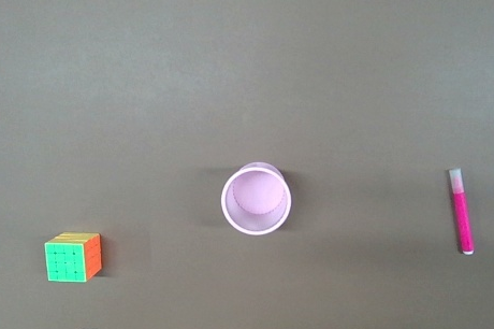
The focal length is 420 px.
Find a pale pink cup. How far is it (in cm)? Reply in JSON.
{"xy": [257, 195], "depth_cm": 62.9}
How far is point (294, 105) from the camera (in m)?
0.61
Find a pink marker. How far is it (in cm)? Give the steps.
Position in the image: (456, 179)
Edges: (454, 169), (468, 254)
Size in pixels = sqrt((468 - 454)^2 + (254 - 169)^2) = 86 px
Physical size: about 13.1 cm
Depth = focal length * physical size / size in pixels = 420 * 13.1 / 86 = 64.0 cm
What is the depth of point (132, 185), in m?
0.65
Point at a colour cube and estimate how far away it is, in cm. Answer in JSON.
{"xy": [72, 254], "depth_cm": 61.4}
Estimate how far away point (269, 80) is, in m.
0.60
